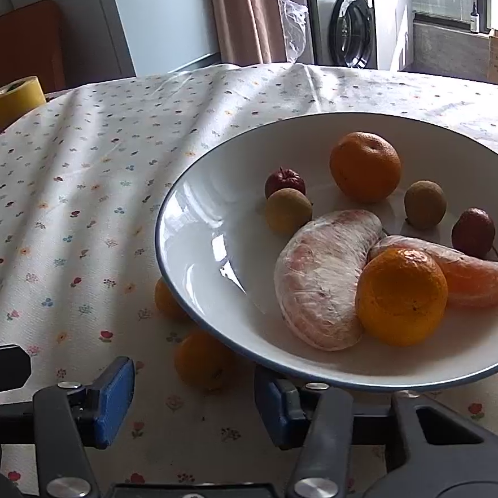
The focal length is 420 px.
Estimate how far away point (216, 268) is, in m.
0.206
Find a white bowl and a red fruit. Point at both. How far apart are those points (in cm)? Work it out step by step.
White bowl: pixel (217, 251), depth ≈ 21.7 cm
Red fruit: pixel (286, 177), depth ≈ 23.7 cm
Offset across the image ≈ 6.1 cm
Depth offset = 23.7 − 21.7 = 2.0 cm
Straight-line distance = √(offset across the image² + depth offset²) = √(6.1² + 2.0²) = 6.4 cm
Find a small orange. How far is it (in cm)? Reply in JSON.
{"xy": [402, 287], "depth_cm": 14.7}
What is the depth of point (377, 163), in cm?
21.5
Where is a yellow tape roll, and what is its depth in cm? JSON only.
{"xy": [13, 100], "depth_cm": 49.6}
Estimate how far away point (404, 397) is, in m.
0.082
